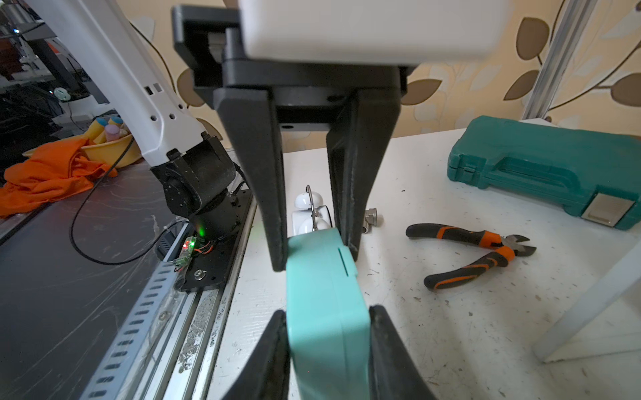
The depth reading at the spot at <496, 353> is 21.5 cm.
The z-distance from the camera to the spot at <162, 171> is 27.6 cm.
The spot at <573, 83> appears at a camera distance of 53.0 cm.
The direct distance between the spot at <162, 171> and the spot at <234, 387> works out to 28.7 cm.
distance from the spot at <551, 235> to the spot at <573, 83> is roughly 46.9 cm
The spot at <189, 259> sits 32.7 cm from the camera.
